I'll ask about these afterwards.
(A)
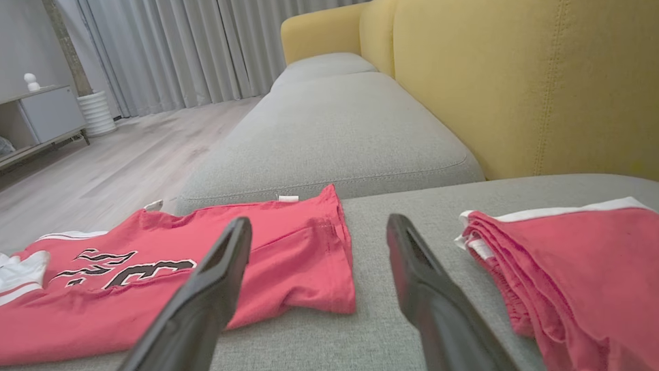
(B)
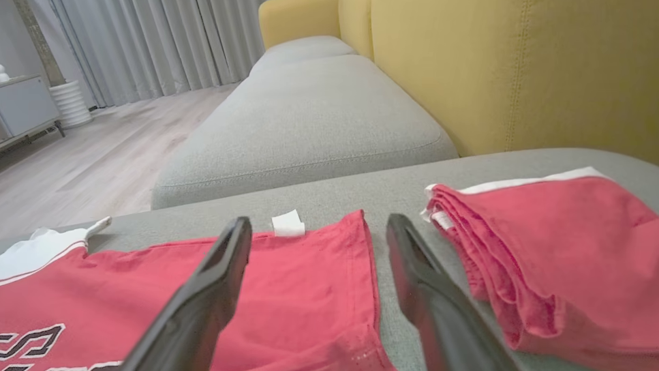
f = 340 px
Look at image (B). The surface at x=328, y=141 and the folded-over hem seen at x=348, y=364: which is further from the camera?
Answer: The surface at x=328, y=141 lies farther out.
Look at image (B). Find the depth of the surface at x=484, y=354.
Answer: It's 0.062 meters away.
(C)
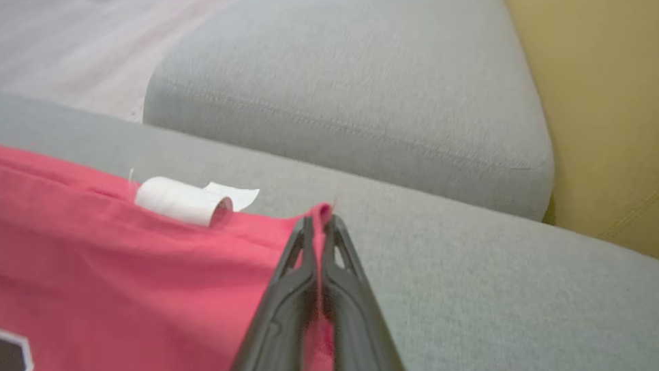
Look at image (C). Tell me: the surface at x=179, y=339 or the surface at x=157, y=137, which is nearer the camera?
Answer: That would be the surface at x=179, y=339.
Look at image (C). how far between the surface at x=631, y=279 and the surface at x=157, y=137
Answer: 0.417 meters
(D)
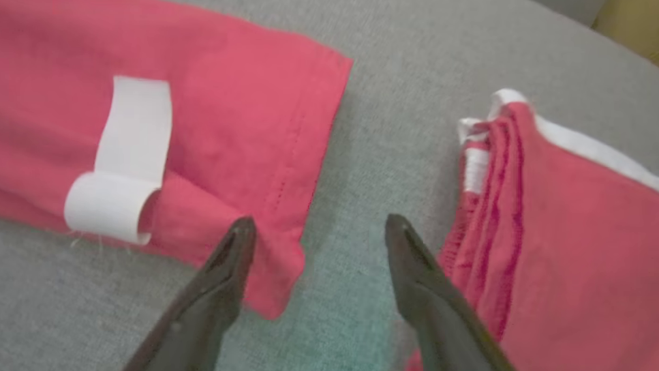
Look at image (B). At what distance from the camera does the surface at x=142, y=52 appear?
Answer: Depth: 3.367 meters.
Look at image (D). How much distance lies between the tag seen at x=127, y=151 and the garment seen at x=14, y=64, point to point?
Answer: roughly 0.065 meters
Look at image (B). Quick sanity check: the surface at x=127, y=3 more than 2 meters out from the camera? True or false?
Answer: True.
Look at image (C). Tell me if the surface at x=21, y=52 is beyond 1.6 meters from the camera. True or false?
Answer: False.
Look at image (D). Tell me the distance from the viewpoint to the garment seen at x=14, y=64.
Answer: The depth is 0.121 meters.
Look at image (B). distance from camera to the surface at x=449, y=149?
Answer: Close to 0.576 meters.
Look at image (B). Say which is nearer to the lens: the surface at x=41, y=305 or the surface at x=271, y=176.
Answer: The surface at x=41, y=305 is nearer the lens.
